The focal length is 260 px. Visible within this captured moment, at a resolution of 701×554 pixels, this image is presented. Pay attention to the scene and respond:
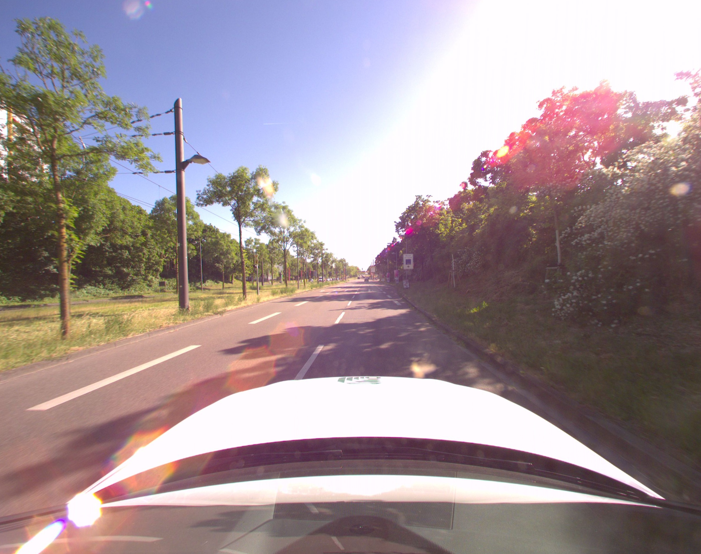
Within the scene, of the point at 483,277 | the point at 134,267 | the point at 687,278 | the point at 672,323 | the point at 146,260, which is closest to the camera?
the point at 672,323

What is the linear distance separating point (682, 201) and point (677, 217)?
0.44 metres

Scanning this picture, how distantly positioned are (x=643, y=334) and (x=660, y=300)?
1.36 metres

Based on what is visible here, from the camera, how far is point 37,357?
16.1 feet

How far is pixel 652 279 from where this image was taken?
5893 mm

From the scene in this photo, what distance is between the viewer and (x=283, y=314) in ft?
36.9

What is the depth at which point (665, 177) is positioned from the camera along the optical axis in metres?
4.46

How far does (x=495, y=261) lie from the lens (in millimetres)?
16526

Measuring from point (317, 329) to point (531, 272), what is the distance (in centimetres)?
811

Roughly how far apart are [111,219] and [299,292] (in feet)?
49.8

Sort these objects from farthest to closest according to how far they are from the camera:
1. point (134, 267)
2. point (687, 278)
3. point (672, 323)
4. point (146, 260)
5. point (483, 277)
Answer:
point (146, 260) → point (134, 267) → point (483, 277) → point (687, 278) → point (672, 323)

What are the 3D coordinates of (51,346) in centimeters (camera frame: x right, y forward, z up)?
(-596, 540, -136)

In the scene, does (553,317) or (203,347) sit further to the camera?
(553,317)

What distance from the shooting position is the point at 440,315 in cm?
923

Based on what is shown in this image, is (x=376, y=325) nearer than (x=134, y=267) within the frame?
Yes

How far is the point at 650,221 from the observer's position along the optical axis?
17.0ft

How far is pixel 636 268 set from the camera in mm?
5534

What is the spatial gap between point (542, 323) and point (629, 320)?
1.55 metres

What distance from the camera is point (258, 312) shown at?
12.1 meters

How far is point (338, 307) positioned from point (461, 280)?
1013cm

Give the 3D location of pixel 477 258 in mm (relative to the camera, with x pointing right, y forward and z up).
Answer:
(8513, 17523, 1229)

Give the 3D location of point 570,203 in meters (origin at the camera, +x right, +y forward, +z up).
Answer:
(8.25, 9.75, 2.70)

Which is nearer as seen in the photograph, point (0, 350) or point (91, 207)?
point (0, 350)
